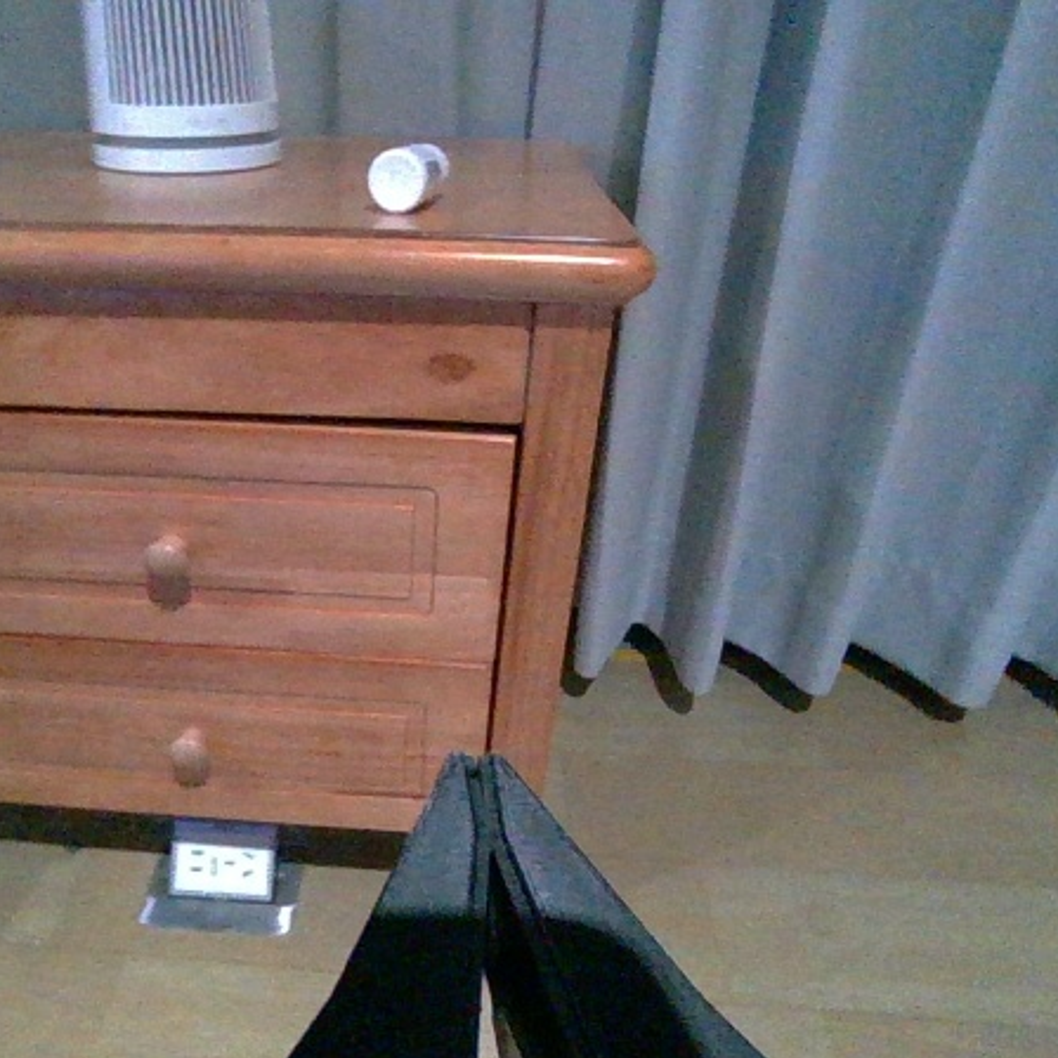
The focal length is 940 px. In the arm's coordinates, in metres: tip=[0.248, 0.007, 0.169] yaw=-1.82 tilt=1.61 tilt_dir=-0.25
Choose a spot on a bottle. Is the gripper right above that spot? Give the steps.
Bottle: pixel (407, 175)
Going straight down, the gripper lands: below the picture
Error right in the picture ≈ -0.001 m
Error up in the picture ≈ 0.427 m
Picture right, in the arm's axes = (cos(yaw), sin(yaw)) = (cos(-1.82), sin(-1.82)) = (-0.247, -0.969)
Picture up, in the arm's axes = (-sin(yaw), cos(yaw)) = (0.969, -0.247)
Move = error right × picture right + error up × picture up = -0.001 × (-0.247, -0.969) + 0.427 × (0.969, -0.247) = (0.414, -0.104) m
Goal = tip + move = (0.248, 0.007) + (0.414, -0.104) = (0.662, -0.097) m
Distance to move = √(0.414² + (-0.104)²) = 0.427 m
Lined up (within 0.02 m)? 0.427 ≥ 0.02, so no
